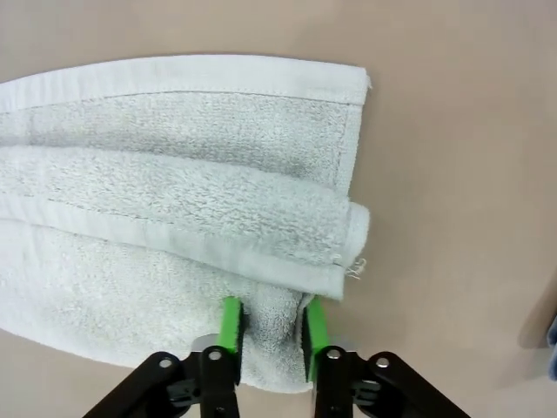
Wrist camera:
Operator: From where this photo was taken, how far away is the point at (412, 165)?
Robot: Roughly 13.2 cm.
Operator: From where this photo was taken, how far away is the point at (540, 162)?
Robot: Roughly 12.7 cm.
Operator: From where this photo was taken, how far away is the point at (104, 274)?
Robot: Roughly 14.5 cm.
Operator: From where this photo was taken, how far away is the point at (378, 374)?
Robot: Roughly 8.7 cm.
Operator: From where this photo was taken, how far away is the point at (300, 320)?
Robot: Roughly 13.0 cm.
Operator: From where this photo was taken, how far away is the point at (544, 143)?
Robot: Roughly 12.4 cm.
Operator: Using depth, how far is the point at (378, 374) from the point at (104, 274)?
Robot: Roughly 13.6 cm.
